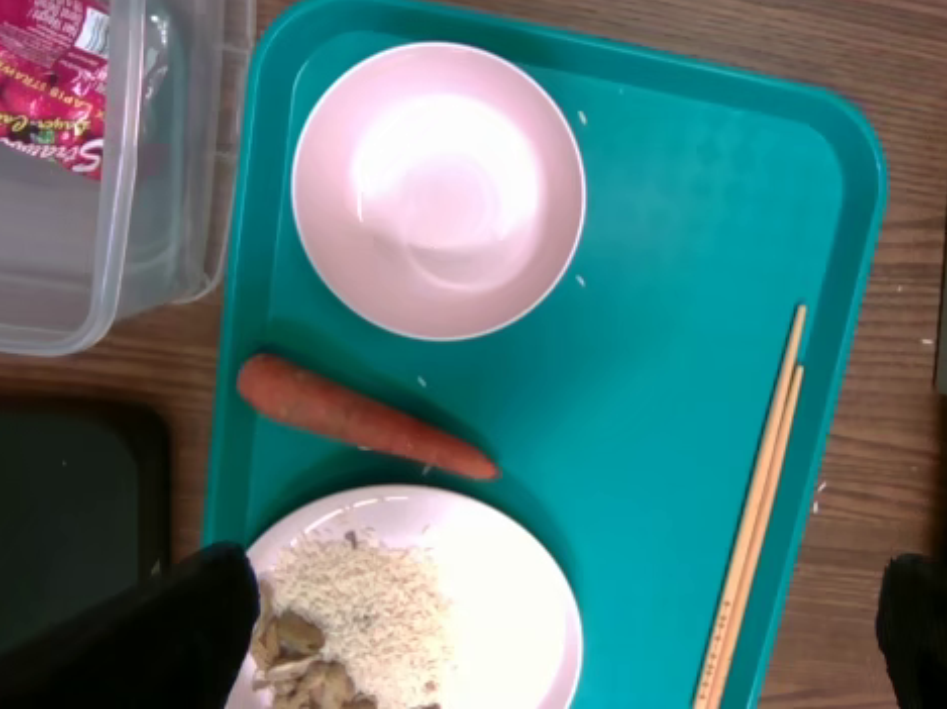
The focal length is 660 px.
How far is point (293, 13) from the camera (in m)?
0.282
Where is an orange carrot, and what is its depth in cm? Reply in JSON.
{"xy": [299, 398], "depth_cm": 29.9}
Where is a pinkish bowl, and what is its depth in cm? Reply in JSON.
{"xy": [439, 172], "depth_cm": 30.9}
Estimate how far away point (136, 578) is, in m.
0.328
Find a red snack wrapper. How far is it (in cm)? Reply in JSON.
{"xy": [13, 33], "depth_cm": 26.7}
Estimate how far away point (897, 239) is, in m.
0.344
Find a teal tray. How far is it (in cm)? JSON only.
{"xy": [610, 396], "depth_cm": 34.1}
